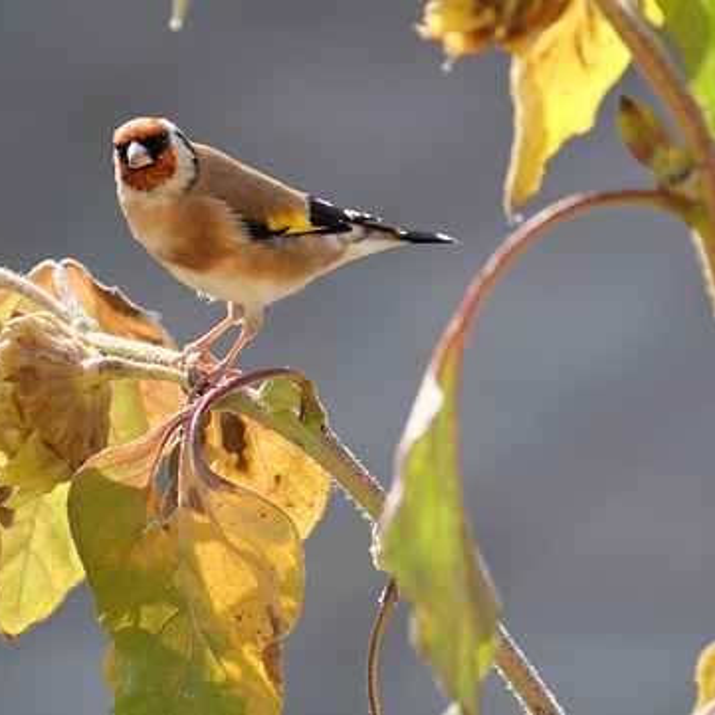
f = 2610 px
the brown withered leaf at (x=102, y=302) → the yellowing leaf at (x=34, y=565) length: 9 cm
